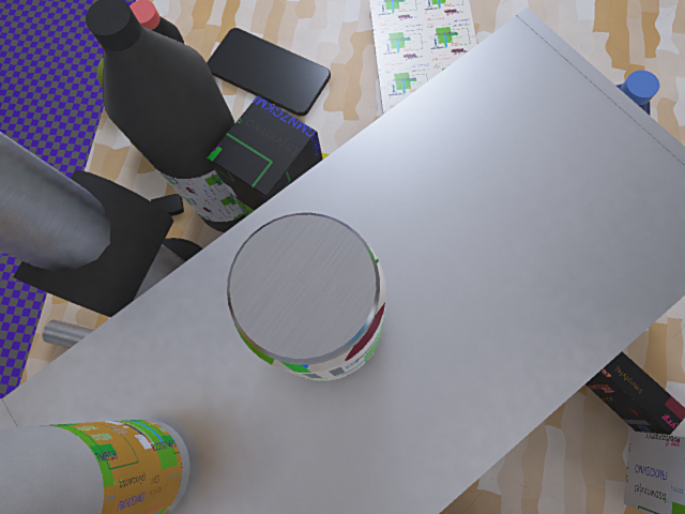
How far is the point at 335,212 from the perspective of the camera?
397 millimetres

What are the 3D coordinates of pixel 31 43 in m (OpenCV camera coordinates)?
(-1.072, -0.736, 1.790)

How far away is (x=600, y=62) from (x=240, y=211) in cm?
48.9

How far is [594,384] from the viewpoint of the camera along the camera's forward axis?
1.744 feet

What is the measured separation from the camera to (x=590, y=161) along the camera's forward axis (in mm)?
397

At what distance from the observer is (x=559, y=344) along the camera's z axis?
361 millimetres

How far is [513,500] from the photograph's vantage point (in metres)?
0.526

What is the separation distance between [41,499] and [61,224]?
198 millimetres

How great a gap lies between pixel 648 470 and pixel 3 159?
57.9 cm

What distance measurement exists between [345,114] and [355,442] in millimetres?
434

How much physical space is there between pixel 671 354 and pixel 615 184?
27.2cm

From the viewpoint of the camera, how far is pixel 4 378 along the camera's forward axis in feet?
4.835

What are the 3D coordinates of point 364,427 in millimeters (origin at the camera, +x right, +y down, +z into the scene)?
(15, 116, 353)

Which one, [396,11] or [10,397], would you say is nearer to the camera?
[10,397]

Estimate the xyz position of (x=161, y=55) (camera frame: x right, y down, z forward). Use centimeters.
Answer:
(-12.9, -14.3, 36.9)

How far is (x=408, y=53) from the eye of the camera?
66.0cm

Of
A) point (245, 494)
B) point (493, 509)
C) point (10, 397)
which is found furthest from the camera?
point (493, 509)

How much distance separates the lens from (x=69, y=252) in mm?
368

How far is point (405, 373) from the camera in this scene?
362 mm

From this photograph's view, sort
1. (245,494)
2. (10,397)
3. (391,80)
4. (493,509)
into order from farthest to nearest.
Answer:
(391,80)
(493,509)
(10,397)
(245,494)

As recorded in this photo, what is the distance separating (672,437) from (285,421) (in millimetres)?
350

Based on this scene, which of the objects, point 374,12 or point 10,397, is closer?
point 10,397
